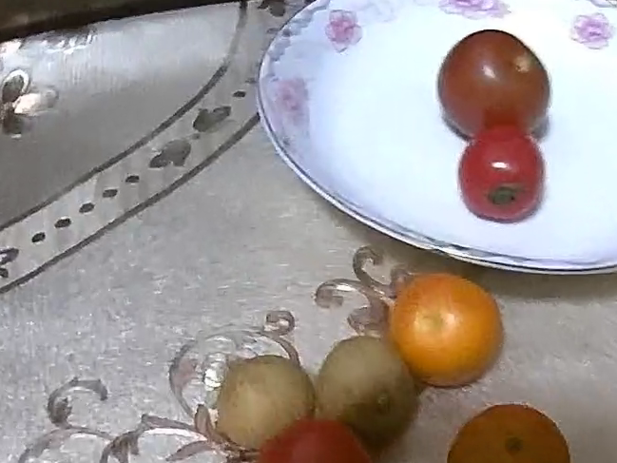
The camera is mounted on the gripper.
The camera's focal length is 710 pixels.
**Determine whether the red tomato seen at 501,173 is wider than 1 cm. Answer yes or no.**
Yes.

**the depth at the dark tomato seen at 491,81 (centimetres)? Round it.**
23 cm.

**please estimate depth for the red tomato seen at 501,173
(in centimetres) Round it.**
22 cm.

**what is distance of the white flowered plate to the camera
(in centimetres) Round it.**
24 cm.

